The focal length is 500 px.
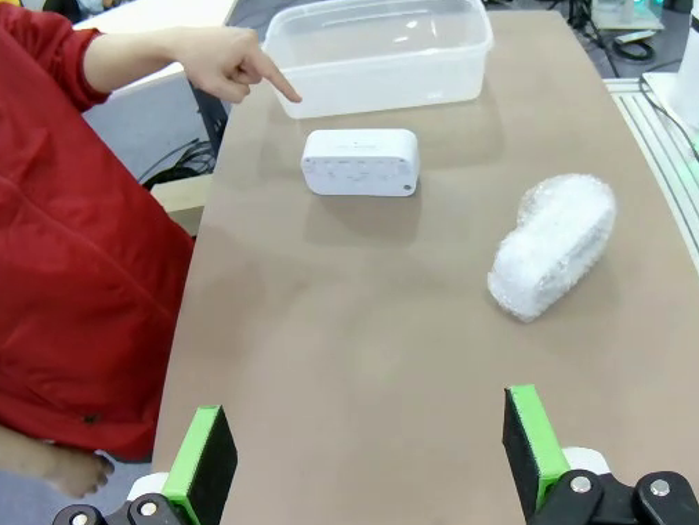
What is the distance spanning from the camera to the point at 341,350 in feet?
1.647

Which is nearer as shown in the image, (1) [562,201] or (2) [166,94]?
(1) [562,201]

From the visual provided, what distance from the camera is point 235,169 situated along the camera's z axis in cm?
69.9

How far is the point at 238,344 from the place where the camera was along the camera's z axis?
0.527 meters

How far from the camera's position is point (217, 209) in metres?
0.656

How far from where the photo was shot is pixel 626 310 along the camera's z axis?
0.465 metres

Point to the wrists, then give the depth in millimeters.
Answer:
[551, 246], 435 millimeters

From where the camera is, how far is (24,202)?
464 millimetres

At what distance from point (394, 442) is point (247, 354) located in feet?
0.598

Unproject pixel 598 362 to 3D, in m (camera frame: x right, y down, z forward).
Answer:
(0.242, 0.097, 0.441)

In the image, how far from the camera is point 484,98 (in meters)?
0.694

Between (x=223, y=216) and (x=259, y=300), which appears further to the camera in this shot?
(x=223, y=216)

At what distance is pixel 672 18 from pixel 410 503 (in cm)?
306.6

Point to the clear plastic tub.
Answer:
(380, 46)

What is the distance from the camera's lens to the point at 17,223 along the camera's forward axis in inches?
17.98

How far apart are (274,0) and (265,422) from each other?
3.257m

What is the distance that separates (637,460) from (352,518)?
262mm

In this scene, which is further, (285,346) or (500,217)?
(500,217)

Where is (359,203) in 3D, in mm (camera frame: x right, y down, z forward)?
(13, -72, 614)
